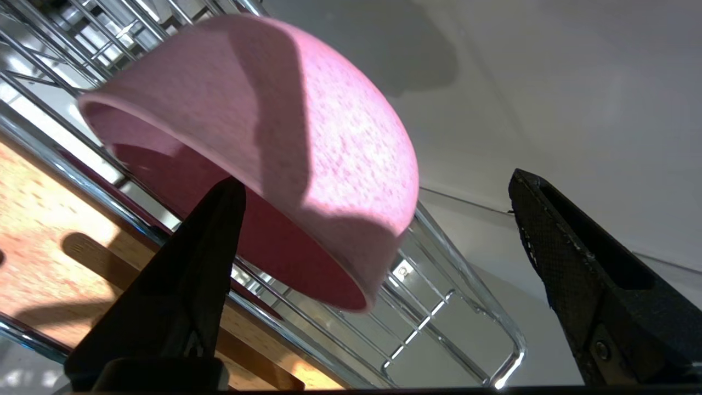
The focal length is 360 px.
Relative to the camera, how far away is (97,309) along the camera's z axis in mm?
122

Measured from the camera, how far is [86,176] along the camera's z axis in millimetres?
114

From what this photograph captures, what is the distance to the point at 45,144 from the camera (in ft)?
0.359

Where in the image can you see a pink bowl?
(307, 137)

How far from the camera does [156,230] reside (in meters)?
0.125

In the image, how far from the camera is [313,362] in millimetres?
159

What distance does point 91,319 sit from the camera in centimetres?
12.2
